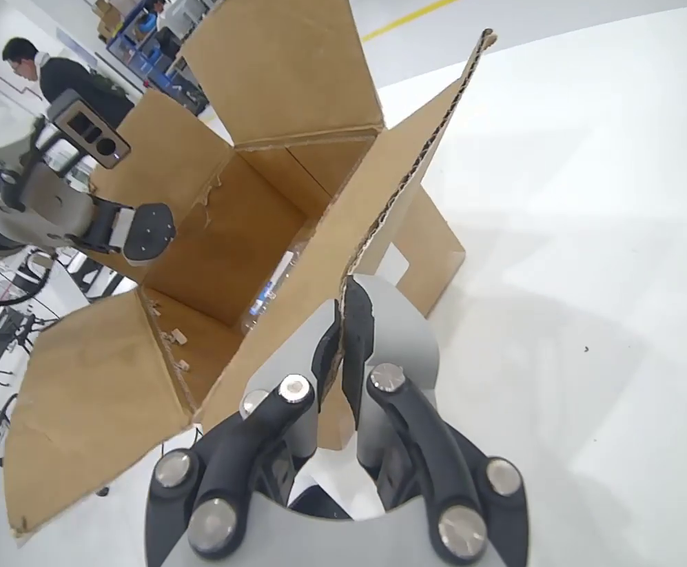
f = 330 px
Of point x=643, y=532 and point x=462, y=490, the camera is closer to point x=462, y=490.
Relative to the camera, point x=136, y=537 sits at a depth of 1335 mm.
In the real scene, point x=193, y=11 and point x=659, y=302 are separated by 5926 mm, point to point.
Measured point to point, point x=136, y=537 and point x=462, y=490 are 1920 mm apart.
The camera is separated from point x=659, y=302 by 217 mm.
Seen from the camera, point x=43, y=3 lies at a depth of 4523 mm.
